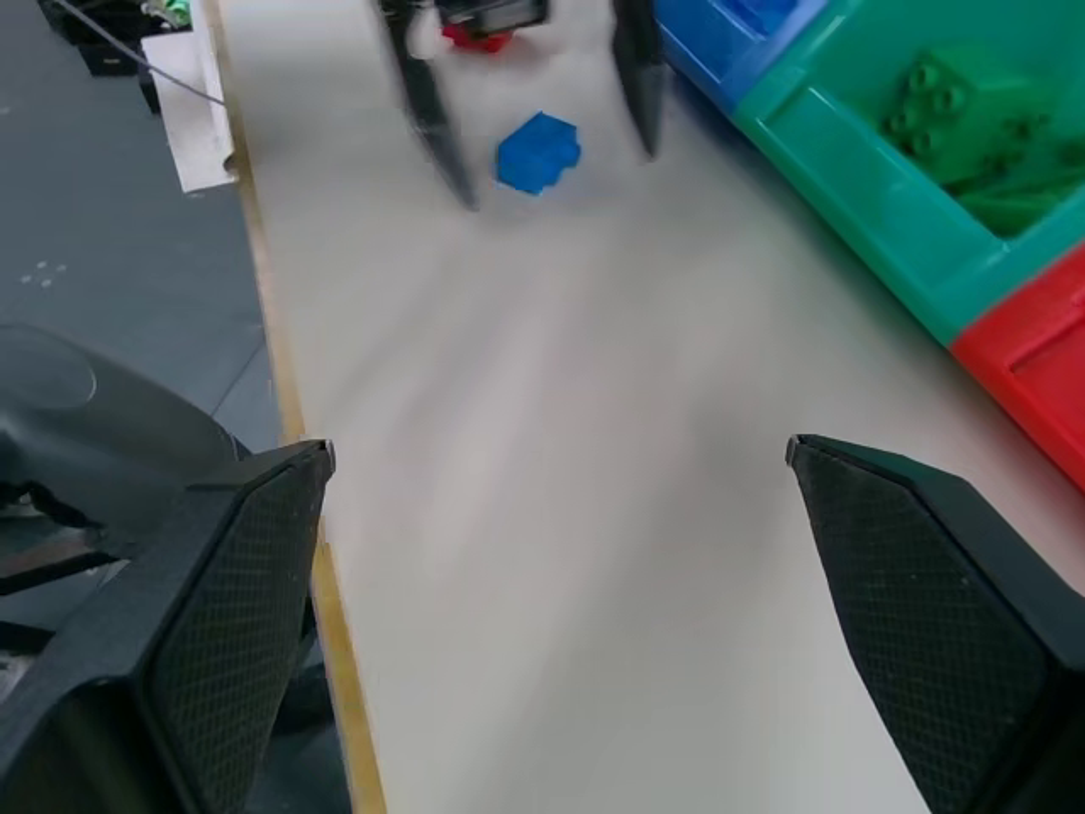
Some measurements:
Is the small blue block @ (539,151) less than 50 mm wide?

Yes.

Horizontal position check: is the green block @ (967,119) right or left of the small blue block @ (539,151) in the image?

Right.

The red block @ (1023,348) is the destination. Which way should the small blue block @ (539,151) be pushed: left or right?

Right.

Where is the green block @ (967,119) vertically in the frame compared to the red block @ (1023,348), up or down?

Up.

